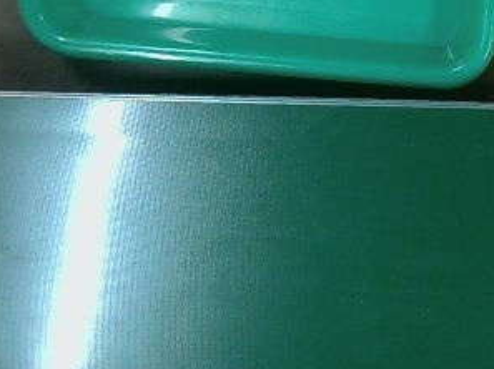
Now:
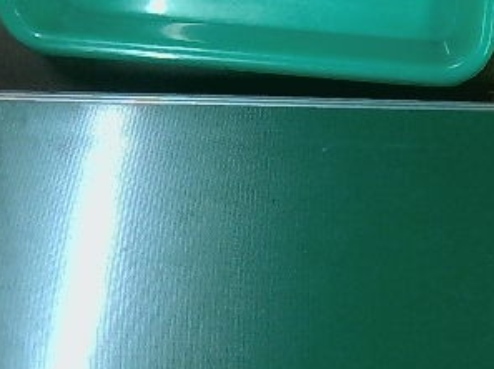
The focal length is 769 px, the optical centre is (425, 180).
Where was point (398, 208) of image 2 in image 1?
[402, 203]
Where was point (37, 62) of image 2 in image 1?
[59, 65]
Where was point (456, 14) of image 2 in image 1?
[458, 20]
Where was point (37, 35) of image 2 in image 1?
[60, 39]
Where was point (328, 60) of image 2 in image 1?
[336, 63]
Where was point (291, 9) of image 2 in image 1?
[301, 15]
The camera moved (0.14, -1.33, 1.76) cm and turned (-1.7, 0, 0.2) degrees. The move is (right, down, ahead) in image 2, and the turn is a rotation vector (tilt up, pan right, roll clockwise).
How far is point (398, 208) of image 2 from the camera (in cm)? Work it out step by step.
Same point in image 1: (402, 203)
Lens distortion: small
Without the rotation = (402, 203) rotated by (1.7, 0, -0.2) degrees = (402, 180)
Shift in y = 180 - 208 = -28 px
Pixels from centre = 180 - 180 = 0 px
Depth = (focal length × move down - pixels from centre × move ahead) / shift = (769 × (-1.33) - 0 × 1.76) / (-28) = (-1022.77 - 0) / (-28) = -1022.77 / (-28) = 36.5 cm
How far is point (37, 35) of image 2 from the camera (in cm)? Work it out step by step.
Same point in image 1: (60, 39)
Lens distortion: small
Without the rotation = (60, 39) rotated by (1.7, 0, -0.2) degrees = (57, 17)
Shift in x = 57 - 37 = 20 px
Pixels from centre = 57 - 425 = -368 px
Depth = (focal length × move right - pixels from centre × move ahead) / shift = (769 × 0.14 - (-368) × 1.76) / 20 = (107.66 - (-647.68)) / 20 = 755.34 / 20 = 37.8 cm
